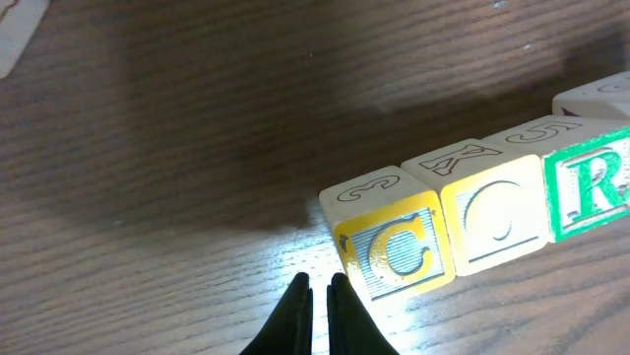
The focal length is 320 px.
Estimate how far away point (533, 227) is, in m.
0.09
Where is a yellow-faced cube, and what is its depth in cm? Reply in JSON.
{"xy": [484, 177], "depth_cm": 8.5}
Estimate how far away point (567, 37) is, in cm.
10.9
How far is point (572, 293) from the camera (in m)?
0.14
